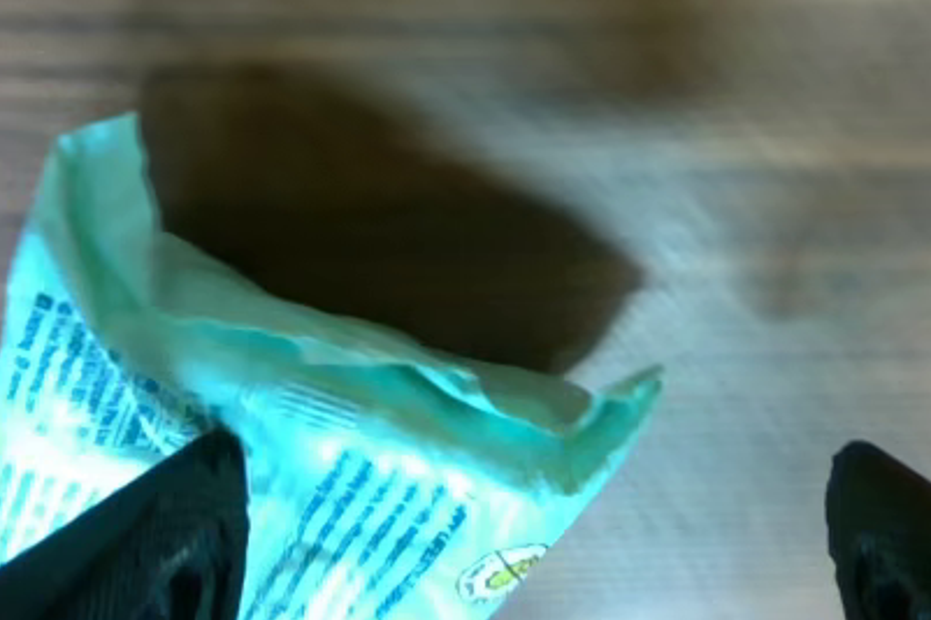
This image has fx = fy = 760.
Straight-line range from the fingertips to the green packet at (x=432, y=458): 0.6 inches.
